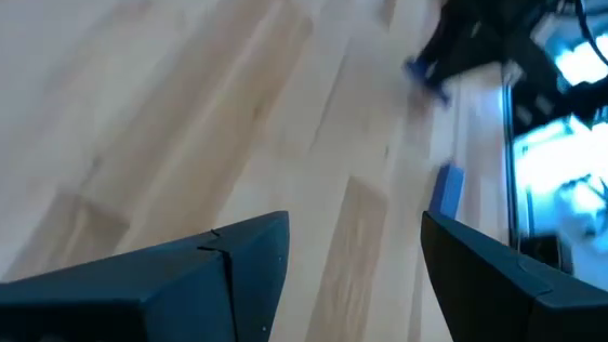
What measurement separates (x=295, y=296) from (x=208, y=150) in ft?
0.386

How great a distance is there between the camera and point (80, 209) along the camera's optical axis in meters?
0.199

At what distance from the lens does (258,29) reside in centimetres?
31.6

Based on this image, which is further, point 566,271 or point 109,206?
point 566,271

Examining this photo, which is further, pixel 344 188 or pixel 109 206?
pixel 344 188

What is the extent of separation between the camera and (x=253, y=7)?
32.4 cm

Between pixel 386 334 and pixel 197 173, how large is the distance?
18.7 cm

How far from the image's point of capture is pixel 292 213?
26.6cm

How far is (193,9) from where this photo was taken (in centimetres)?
28.8

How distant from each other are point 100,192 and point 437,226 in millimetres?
191

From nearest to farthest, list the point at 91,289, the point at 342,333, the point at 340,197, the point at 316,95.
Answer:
1. the point at 91,289
2. the point at 342,333
3. the point at 340,197
4. the point at 316,95

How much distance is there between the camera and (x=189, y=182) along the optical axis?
0.770 ft

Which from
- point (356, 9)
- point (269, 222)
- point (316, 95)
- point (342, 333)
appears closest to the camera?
point (269, 222)

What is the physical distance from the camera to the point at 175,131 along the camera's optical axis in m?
0.243

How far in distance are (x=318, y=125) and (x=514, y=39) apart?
0.186 metres

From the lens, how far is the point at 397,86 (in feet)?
1.302

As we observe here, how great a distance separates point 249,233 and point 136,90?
19.7cm

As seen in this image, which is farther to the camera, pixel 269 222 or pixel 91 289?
pixel 269 222

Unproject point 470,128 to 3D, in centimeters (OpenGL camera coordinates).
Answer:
(21.8, 5.6, -44.7)

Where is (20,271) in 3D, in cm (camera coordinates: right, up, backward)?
(-13.7, -4.9, -17.7)

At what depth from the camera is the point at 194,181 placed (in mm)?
236

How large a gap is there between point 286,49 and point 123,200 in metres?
0.195

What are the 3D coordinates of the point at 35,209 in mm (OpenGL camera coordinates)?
(-139, -20, -189)
